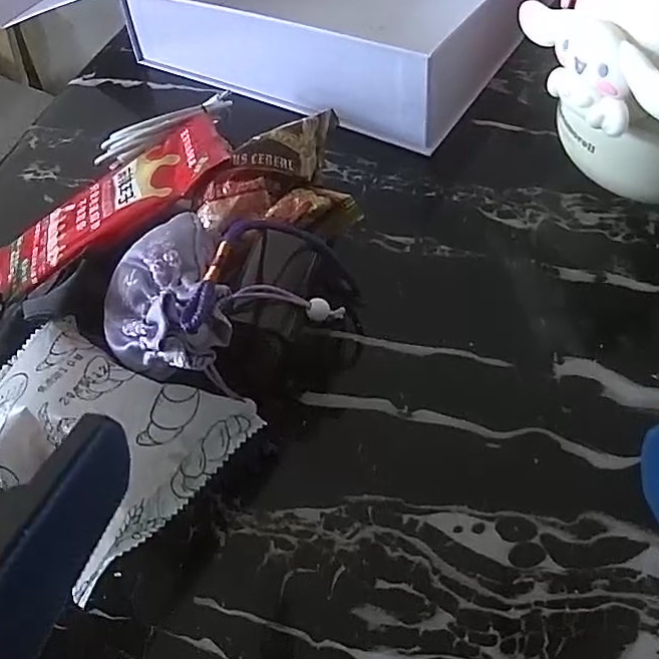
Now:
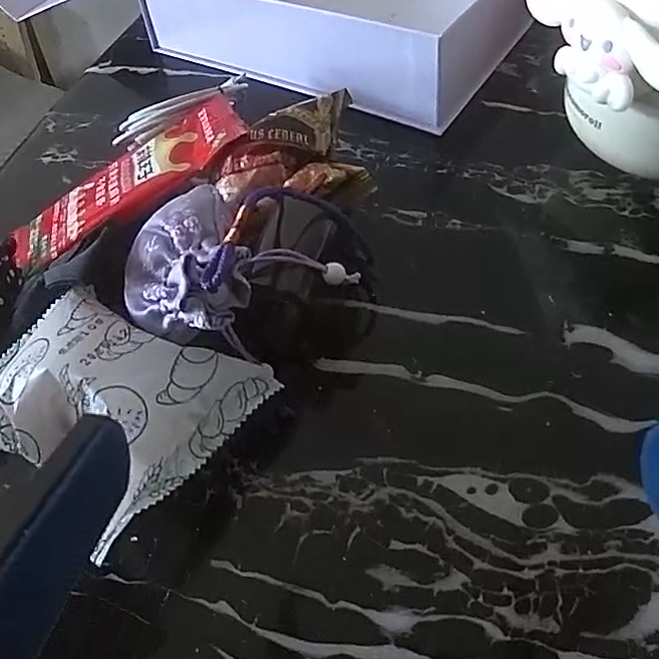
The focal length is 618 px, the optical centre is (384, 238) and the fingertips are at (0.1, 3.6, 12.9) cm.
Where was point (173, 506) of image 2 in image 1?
[155, 545]
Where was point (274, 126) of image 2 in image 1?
[258, 151]
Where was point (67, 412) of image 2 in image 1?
[47, 450]
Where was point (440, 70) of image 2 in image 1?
[430, 90]
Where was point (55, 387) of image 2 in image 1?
[35, 426]
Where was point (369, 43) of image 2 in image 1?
[357, 60]
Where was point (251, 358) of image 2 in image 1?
[233, 394]
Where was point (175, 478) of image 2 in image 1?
[156, 520]
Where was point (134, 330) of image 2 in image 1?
[114, 366]
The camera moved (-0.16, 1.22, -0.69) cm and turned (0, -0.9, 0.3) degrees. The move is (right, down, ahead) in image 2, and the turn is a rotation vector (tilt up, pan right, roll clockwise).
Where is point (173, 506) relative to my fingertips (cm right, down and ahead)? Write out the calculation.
In image 1: (155, 545)
Lens distortion: too large to triangulate
Estimated depth ≈ 20.0 cm
Right of the camera ≈ -7.7 cm
Down from the camera ≈ 9.7 cm
Offset = (right, down, depth) − fingertips = (-7.7, 9.7, 20.0) − (0.1, 3.6, 12.9) = (-7.8, 6.1, 7.1) cm
Is that point where the fingertips would close? no
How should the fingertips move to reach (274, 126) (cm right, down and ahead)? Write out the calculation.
In image 1: (258, 151)
Lens distortion: small
With the camera's turn undone = (258, 151) rotated by (0, 0.9, -0.3) degrees = (268, 152)
Disparity in y = 152 − 126 = 26 px
Pixels from centre = 152 − 238 = -86 px
Depth = (focal length × move down − pixels from centre × move ahead) / disparity = (618 × 1.22 − (-86) × (-0.69)) / 26 = (753.96 − 59.34) / 26 = 694.62 / 26 = 26.7 cm
Right of the camera ≈ -4.9 cm
Down from the camera ≈ -4.9 cm
Offset = (right, down, depth) − fingertips = (-4.9, -4.9, 26.7) − (0.1, 3.6, 12.9) = (-5.0, -8.5, 13.8) cm
Is that point where the fingertips would close? no
